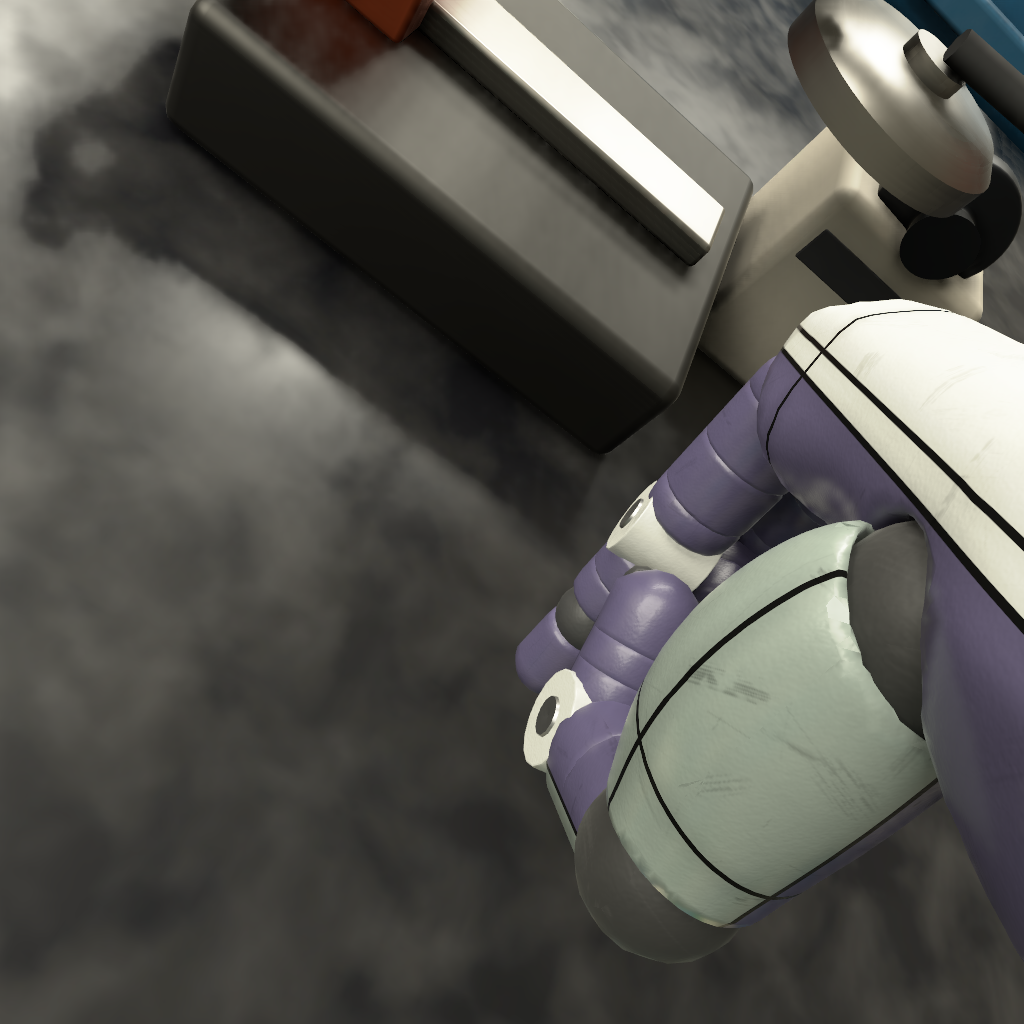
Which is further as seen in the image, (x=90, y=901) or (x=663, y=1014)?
(x=663, y=1014)

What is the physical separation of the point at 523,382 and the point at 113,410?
0.169 m

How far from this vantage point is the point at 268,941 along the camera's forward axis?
243 mm

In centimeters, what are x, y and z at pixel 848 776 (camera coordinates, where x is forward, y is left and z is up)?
(7.8, -3.1, -2.5)

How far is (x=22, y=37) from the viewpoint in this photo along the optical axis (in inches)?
12.89

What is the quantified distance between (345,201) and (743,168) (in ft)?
1.227

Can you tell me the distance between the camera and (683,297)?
385 mm

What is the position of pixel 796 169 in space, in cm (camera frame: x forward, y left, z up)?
(47.1, -15.9, 19.2)

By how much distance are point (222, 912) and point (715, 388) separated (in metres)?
0.357

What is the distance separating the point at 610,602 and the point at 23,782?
0.602 feet

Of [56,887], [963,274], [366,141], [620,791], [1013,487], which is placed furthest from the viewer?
[963,274]

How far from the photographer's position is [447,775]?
0.293 metres

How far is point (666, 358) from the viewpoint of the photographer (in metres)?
0.359

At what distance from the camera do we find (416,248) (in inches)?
13.54

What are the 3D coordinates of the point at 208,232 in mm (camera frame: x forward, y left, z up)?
(335, 121, 112)

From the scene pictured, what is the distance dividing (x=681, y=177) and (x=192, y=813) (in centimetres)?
33.9

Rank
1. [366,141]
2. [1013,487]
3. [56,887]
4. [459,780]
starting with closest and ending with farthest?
[1013,487]
[56,887]
[459,780]
[366,141]

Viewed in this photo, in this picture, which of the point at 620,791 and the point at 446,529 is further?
the point at 446,529

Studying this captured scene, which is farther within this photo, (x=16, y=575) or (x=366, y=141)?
(x=366, y=141)

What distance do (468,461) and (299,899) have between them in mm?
179

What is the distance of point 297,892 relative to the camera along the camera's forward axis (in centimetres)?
25.2

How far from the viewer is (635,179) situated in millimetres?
377

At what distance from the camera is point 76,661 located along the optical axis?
9.72 inches
